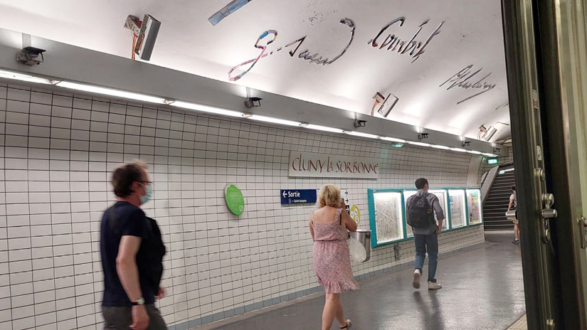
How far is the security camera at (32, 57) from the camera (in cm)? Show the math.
Edges: (15, 56), (43, 56)
Actual size: about 23.5 cm
Apparent size = 43 - 15 = 28 px
Focal length: about 450 px
Distance from the camera = focal length * actual size / apparent size = 450 * 23.5 / 28 = 377.7 cm
